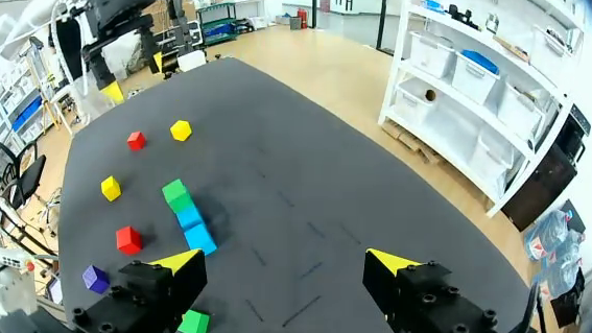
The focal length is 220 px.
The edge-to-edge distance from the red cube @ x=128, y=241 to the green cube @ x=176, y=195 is 8 cm.
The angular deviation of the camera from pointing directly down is 42 degrees.
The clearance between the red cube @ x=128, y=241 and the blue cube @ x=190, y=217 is 8 cm.
